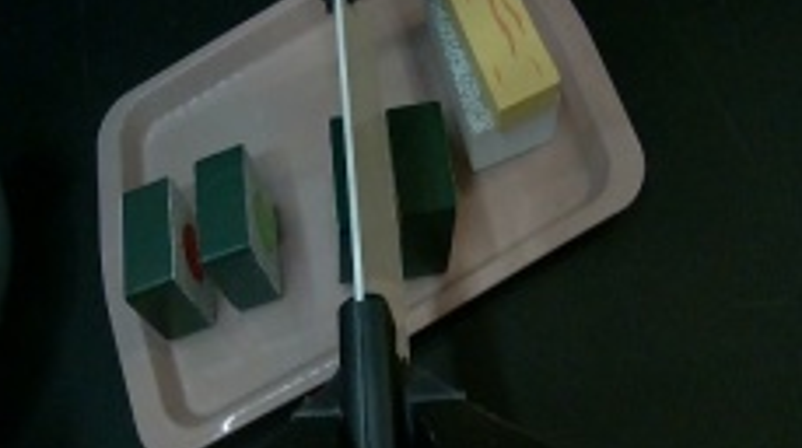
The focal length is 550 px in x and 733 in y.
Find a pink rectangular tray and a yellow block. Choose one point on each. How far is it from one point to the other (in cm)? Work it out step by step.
Pink rectangular tray: at (267, 85), depth ~ 31.8 cm
Yellow block: at (516, 68), depth ~ 25.0 cm
Gap in the image plane ~ 12.6 cm
Depth gap = 31.8 - 25.0 = 6.8 cm
Distance = sqrt(gap in the image plane**2 + depth gap**2) = sqrt(12.6**2 + 6.8**2) = 14.3 cm
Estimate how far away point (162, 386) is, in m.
0.26
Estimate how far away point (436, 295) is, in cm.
25.6
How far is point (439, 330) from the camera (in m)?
0.26
